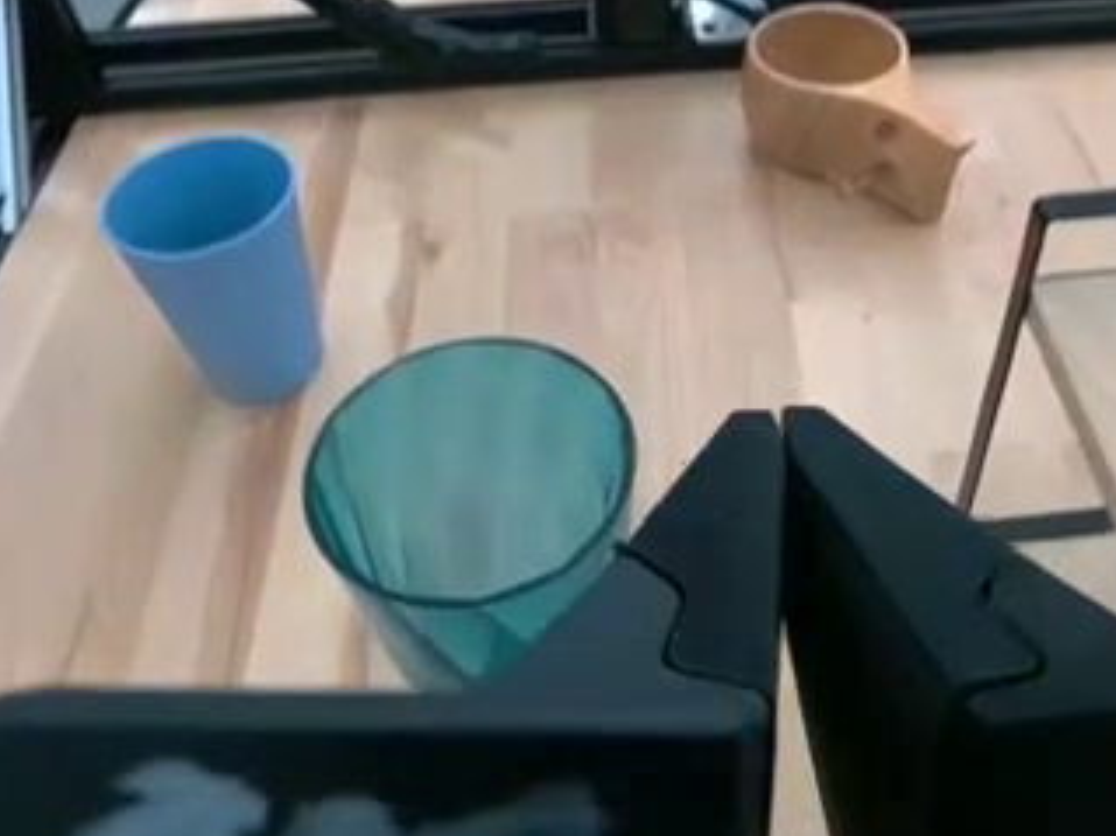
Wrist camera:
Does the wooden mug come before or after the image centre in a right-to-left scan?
Before.
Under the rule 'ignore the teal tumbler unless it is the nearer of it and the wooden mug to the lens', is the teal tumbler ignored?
No.
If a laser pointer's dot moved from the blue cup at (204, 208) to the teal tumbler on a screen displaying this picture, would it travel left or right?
Right.
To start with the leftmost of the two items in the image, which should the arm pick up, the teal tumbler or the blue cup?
The blue cup.
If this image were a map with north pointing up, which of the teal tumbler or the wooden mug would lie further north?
The wooden mug.
